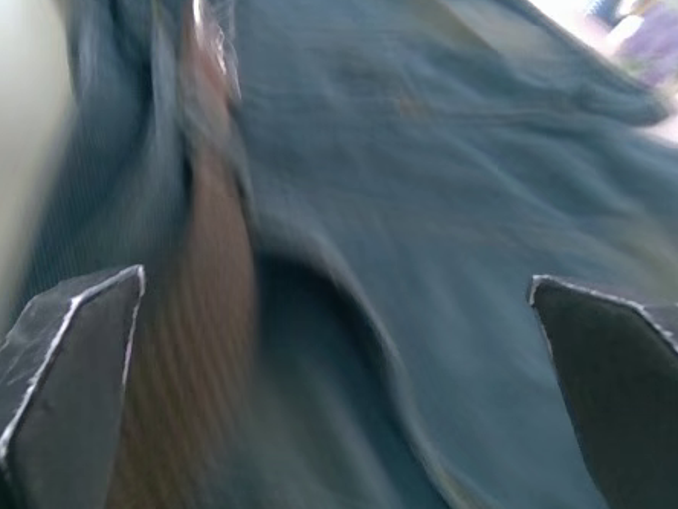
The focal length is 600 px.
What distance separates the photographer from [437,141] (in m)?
0.300

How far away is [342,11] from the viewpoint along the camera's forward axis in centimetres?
37.6

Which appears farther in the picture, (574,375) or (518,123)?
(518,123)

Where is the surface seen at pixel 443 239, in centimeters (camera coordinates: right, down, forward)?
(4.3, -0.7, 24.9)

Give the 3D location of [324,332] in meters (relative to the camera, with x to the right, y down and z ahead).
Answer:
(-0.004, 0.023, 0.183)

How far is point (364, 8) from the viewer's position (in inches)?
15.38

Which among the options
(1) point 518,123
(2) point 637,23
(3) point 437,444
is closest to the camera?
(3) point 437,444

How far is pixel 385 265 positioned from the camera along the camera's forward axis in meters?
0.227

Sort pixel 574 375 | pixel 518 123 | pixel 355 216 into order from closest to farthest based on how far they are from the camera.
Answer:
pixel 574 375 → pixel 355 216 → pixel 518 123

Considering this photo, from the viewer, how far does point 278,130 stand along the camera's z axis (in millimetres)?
261

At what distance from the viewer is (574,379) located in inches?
3.69

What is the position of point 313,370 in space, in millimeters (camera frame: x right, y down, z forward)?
(-7, 33, 174)

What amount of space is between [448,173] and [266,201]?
0.329 feet

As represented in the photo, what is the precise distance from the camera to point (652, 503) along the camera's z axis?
7.7 cm

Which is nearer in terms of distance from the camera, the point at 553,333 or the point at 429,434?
the point at 553,333

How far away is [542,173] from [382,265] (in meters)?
0.133

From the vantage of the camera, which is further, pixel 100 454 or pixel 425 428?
pixel 425 428

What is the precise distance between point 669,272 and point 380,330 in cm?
17.6

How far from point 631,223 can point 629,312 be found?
0.258 metres

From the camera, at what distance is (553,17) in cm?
53.4

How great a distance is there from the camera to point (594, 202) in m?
0.313

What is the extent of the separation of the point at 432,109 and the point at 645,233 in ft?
0.408

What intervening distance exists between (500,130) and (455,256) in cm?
11.6
